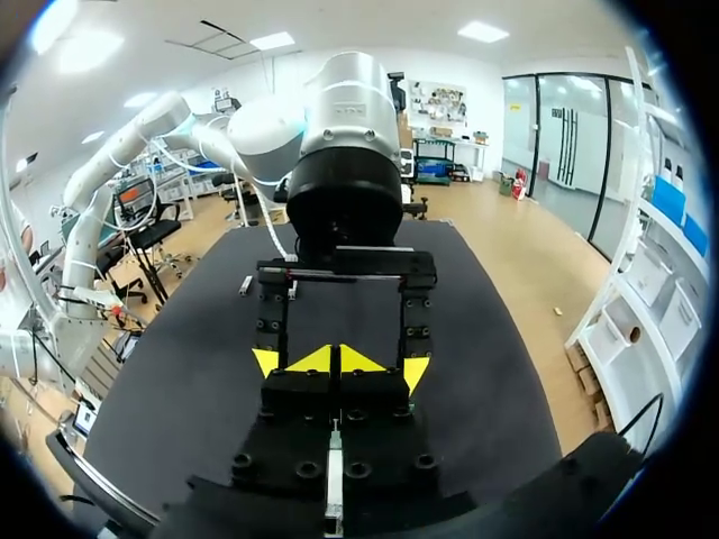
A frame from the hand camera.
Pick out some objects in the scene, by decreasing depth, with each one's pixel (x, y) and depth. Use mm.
pegboard with tools: [431, 103], 3052 mm
black office chair: [230, 194], 2070 mm

